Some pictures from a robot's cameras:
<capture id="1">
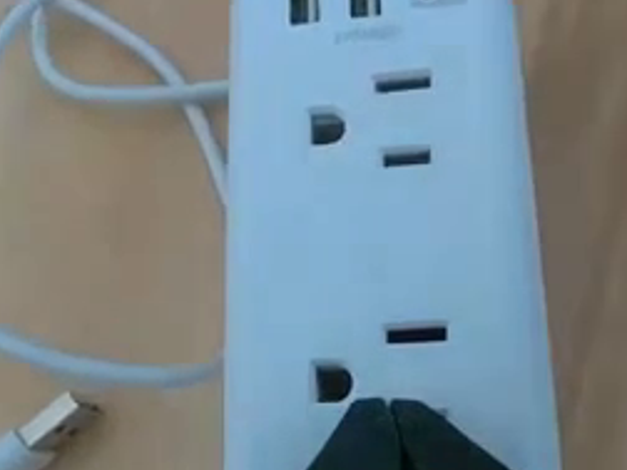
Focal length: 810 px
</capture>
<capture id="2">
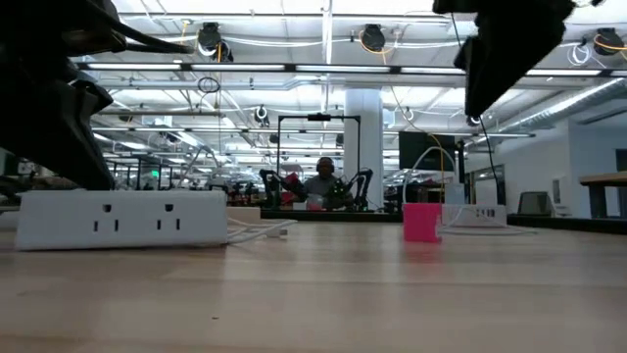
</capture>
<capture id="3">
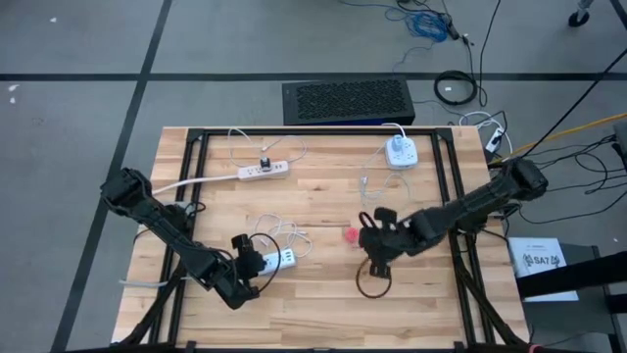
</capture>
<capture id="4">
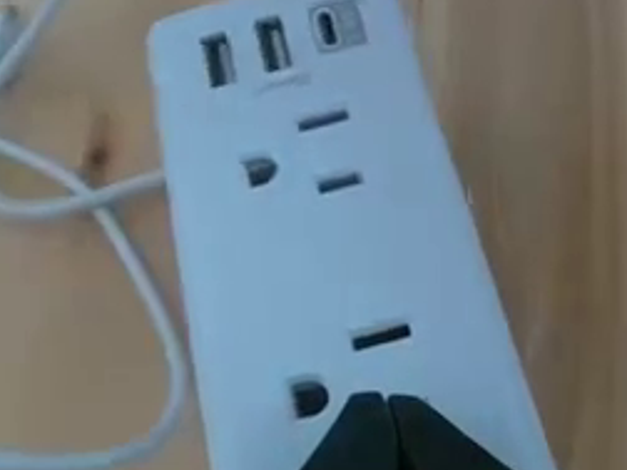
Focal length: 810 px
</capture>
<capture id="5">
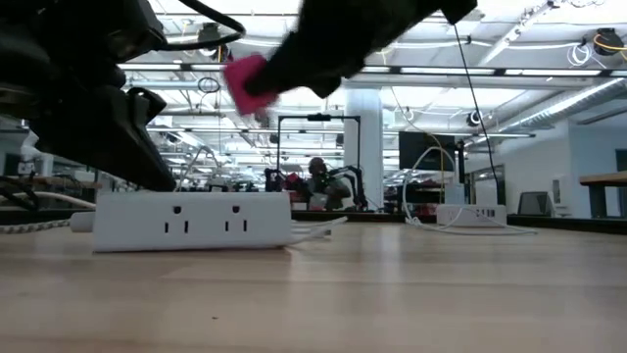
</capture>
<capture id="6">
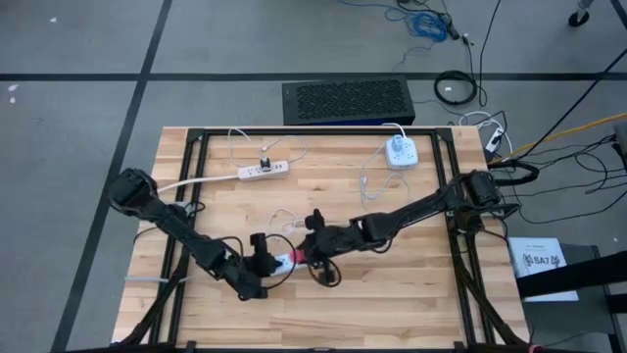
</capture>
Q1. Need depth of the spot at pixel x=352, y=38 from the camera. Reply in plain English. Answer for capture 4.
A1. Looks like 13.6 centimetres.

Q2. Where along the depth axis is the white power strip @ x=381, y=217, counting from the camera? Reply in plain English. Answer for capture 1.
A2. Looks like 11.7 centimetres.

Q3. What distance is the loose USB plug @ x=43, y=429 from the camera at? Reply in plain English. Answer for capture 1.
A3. I'd say 15.6 centimetres.

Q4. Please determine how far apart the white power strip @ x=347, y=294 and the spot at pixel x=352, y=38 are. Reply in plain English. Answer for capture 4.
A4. I get 4.6 centimetres.

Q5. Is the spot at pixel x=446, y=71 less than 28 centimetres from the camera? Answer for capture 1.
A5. Yes.

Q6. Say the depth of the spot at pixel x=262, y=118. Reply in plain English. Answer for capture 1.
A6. Close to 12.5 centimetres.

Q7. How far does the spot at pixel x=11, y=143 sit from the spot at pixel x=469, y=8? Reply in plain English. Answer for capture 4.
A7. Approximately 11.4 centimetres.

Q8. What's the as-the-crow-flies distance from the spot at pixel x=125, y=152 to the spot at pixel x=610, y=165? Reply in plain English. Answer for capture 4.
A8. I get 10.7 centimetres.

